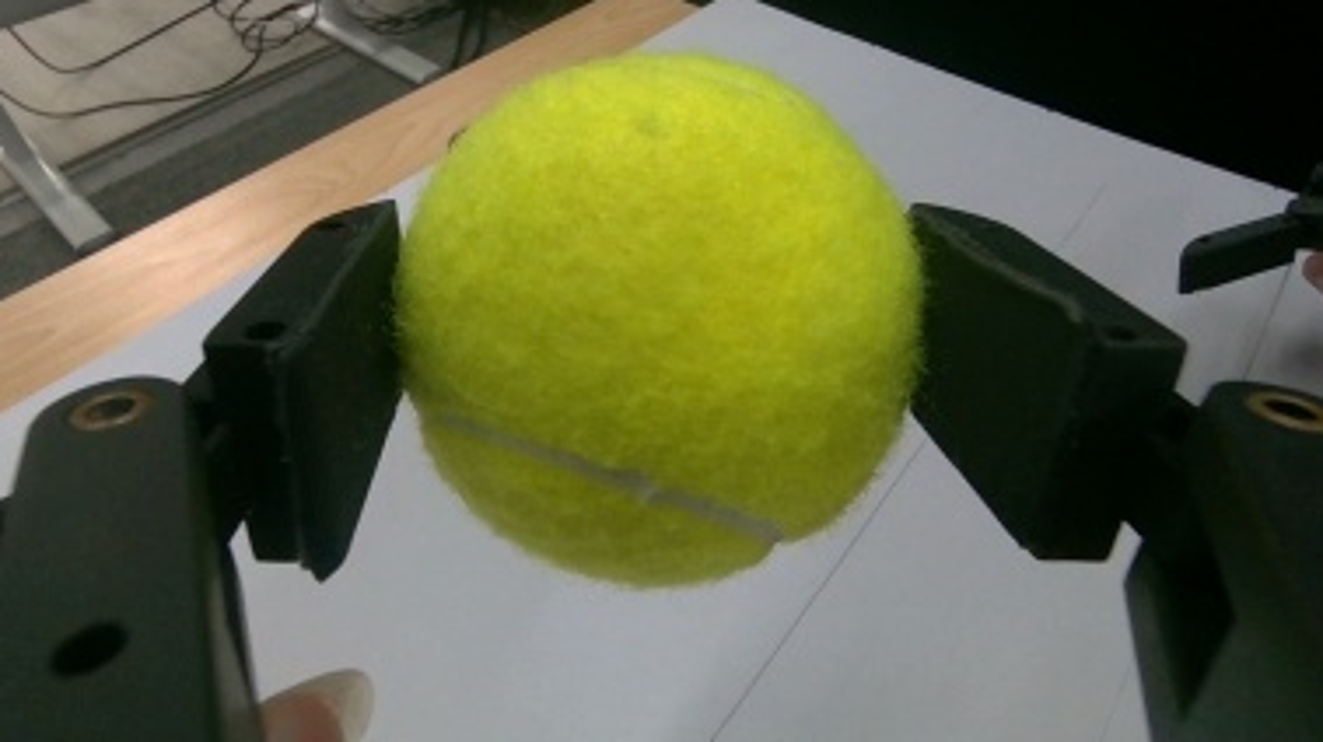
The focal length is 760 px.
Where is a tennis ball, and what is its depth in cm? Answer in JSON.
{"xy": [659, 271], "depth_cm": 8.5}
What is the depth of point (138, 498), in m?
0.06
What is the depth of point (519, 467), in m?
0.09
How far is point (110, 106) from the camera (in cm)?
175.3
